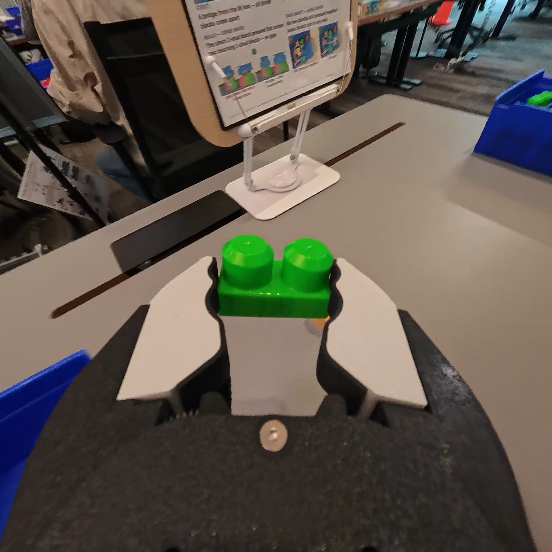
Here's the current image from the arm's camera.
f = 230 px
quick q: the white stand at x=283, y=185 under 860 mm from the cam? Yes.
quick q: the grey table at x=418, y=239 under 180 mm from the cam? No.
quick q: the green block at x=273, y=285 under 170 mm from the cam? Yes.
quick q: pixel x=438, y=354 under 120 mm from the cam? Yes.
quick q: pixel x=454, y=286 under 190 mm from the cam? No.
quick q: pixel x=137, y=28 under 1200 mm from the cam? Yes.
